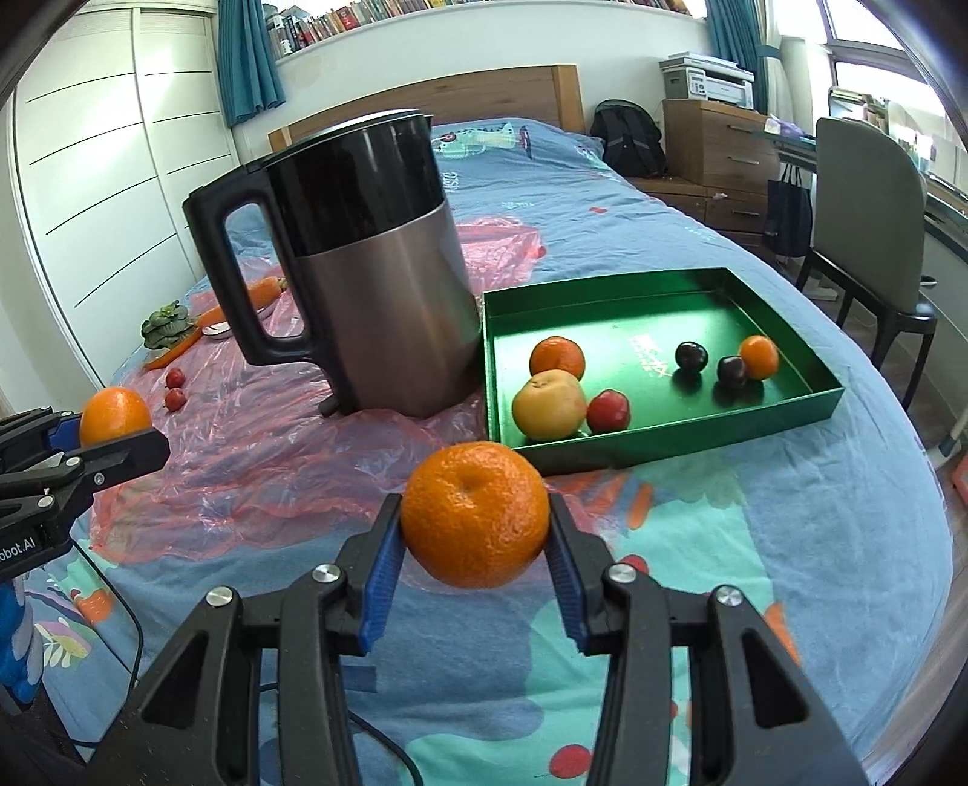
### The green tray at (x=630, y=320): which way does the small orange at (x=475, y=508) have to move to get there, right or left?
right

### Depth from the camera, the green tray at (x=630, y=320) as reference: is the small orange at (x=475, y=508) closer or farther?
closer

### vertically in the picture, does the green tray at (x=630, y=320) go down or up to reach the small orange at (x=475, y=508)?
down

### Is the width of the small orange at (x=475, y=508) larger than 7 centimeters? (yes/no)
No

